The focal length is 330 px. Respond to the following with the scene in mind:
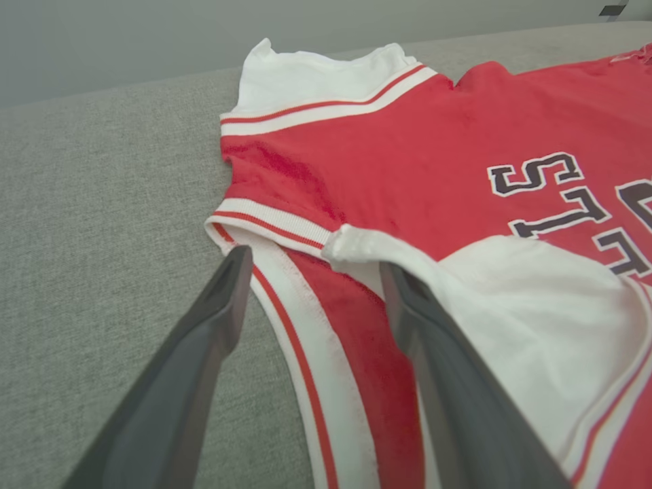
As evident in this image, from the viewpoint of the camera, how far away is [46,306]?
0.133m

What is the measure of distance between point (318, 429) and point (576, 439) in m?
0.088

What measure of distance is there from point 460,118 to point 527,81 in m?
0.074

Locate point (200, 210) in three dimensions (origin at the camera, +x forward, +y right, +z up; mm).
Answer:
(167, -65, 18)

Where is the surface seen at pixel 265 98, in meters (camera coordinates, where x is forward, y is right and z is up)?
(0.211, -0.039, 0.096)

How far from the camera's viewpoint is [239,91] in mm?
215

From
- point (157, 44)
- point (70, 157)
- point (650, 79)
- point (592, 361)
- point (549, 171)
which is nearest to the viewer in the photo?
point (592, 361)

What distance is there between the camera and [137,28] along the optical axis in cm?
38.8

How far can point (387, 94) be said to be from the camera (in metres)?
0.223

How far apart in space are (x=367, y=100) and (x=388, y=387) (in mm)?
176

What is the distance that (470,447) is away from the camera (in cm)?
5.8

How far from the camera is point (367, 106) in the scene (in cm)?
21.5

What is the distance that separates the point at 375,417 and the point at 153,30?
495mm

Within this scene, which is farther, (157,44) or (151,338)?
(157,44)

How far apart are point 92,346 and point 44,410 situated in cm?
2.7

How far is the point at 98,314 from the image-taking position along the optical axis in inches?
5.26

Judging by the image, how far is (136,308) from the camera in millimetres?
137

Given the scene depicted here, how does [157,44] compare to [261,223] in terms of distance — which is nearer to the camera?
[261,223]

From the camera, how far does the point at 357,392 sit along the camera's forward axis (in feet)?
0.426

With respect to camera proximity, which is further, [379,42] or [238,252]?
[379,42]

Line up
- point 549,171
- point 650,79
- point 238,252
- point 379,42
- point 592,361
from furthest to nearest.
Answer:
point 379,42
point 650,79
point 549,171
point 592,361
point 238,252

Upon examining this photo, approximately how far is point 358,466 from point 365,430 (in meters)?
0.011

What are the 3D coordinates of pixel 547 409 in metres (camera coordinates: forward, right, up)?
(0.120, 0.077, -0.058)
